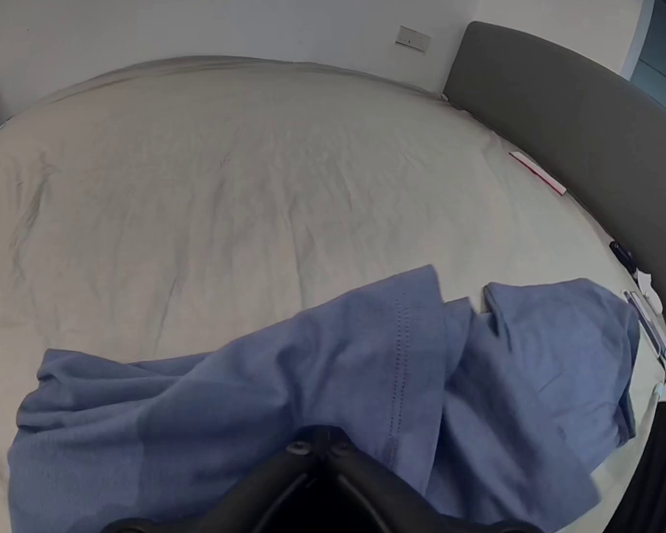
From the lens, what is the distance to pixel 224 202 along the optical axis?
214mm

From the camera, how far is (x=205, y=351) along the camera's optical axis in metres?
0.127

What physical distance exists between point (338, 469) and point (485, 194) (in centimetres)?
41.4

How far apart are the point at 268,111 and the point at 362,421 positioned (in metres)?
0.458

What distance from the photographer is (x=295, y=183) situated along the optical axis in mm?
254

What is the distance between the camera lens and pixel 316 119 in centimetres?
41.1

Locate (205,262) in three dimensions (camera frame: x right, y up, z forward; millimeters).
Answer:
(-83, 5, 168)

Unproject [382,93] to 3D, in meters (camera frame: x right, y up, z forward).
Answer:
(0.158, 0.558, 0.773)

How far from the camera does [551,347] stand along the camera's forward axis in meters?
0.183

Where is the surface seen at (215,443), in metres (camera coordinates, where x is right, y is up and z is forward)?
(-0.049, -0.071, 0.090)

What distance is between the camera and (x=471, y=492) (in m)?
0.098

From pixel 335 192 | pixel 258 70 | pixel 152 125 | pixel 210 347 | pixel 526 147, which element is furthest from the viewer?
pixel 526 147

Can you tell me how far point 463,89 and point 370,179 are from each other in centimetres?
127.7

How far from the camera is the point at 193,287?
0.152m

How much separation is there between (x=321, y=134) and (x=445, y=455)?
15.23 inches

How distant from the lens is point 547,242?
1.103 ft

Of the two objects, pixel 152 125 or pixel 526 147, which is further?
pixel 526 147

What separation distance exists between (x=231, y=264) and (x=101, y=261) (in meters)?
0.097

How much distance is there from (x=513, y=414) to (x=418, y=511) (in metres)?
0.103

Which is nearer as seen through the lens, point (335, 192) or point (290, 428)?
point (290, 428)

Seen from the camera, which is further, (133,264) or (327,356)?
(133,264)

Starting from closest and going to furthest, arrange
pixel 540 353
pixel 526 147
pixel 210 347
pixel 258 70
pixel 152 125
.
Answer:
pixel 210 347 < pixel 540 353 < pixel 152 125 < pixel 258 70 < pixel 526 147

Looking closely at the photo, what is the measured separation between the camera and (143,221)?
182 millimetres
